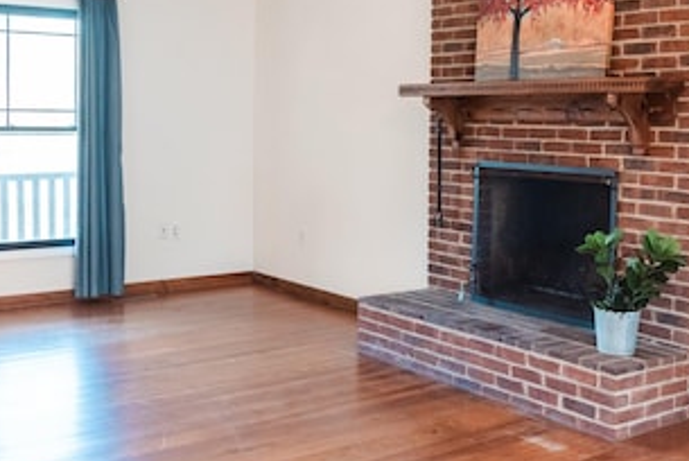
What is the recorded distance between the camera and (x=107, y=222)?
6.45 m

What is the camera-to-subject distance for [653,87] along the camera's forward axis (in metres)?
3.88

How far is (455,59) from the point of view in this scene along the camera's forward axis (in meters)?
5.23

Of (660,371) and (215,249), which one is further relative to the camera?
(215,249)

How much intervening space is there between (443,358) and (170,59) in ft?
10.9

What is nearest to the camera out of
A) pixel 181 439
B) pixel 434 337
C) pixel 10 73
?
pixel 181 439

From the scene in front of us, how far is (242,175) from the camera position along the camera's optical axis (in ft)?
23.7

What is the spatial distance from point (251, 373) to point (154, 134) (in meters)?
2.60

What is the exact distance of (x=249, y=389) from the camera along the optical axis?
4.47 meters

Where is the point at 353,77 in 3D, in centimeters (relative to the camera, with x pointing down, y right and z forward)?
(-102, 6, 617)

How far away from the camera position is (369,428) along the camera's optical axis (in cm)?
395

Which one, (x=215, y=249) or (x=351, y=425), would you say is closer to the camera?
(x=351, y=425)

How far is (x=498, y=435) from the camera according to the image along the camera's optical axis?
12.7ft

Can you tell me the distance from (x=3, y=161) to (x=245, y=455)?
350 centimetres

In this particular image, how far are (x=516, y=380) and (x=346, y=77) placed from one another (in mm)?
2732

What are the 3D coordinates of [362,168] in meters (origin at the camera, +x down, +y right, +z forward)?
(-0.41, 0.12, 6.14)

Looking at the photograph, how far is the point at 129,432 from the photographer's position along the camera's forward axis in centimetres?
389

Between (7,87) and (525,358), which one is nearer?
(525,358)

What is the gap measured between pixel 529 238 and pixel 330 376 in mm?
1237

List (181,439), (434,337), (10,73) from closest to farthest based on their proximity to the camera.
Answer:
(181,439) → (434,337) → (10,73)

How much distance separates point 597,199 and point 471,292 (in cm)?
105

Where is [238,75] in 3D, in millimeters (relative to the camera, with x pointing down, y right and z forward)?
(-1186, -813, 7092)

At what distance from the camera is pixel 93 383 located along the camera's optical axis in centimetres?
458
